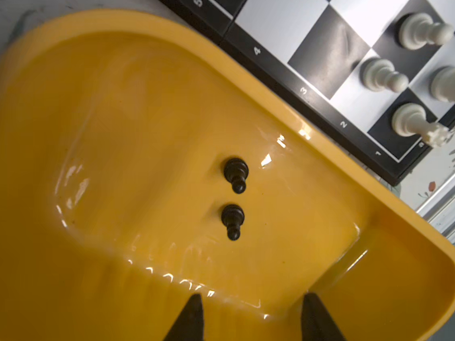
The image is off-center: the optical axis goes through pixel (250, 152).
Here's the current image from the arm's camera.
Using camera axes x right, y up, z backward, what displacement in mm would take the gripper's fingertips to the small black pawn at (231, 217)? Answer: (-12, 13, -81)
